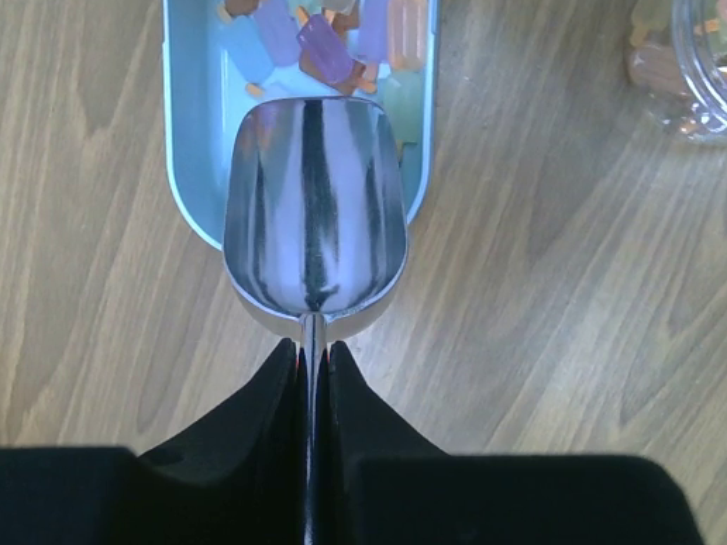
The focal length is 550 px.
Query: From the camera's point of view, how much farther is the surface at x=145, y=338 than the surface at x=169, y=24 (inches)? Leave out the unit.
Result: 3
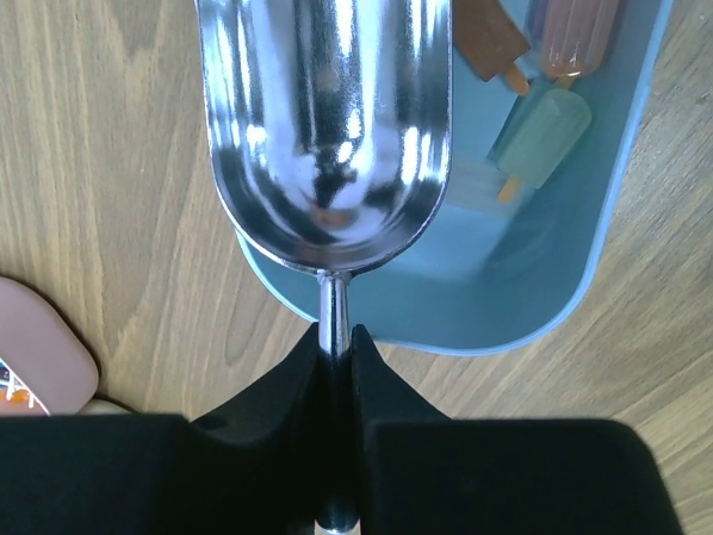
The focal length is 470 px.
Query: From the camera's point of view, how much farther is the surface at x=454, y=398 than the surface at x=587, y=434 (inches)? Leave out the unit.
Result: 7
